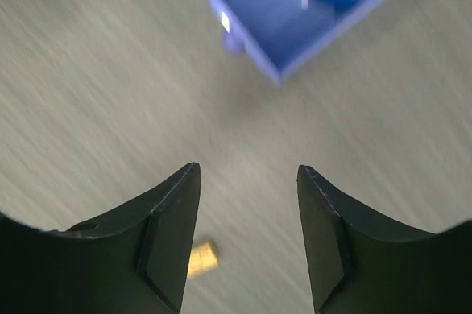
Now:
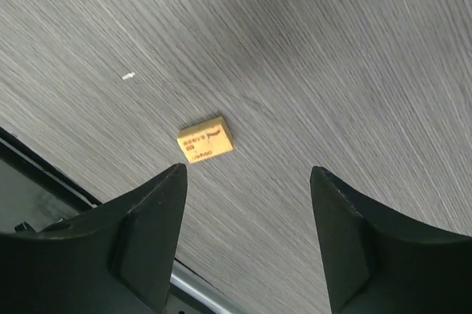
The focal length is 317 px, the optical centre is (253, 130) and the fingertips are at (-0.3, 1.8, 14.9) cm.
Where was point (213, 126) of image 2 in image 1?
[202, 244]
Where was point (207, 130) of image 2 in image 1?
[198, 247]
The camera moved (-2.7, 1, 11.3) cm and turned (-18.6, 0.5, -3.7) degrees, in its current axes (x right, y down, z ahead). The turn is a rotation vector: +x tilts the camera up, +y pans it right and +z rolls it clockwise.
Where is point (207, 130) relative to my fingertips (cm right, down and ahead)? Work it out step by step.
In image 1: (198, 247)
Lens distortion: too large to triangulate
Depth ≈ 20.5 cm
Right of the camera = (x − centre x) × depth / focal length = (207 − 253) × 20.5 / 317 = -3.0 cm
Down from the camera = (y − centre y) × depth / focal length = (130 − 130) × 20.5 / 317 = 0.0 cm
From the fingertips = (right, down, depth) − fingertips = (-3.0, 0.0, 20.5) − (-0.3, 1.8, 14.9) = (-2.7, -1.8, 5.6) cm
Between the fingers? no
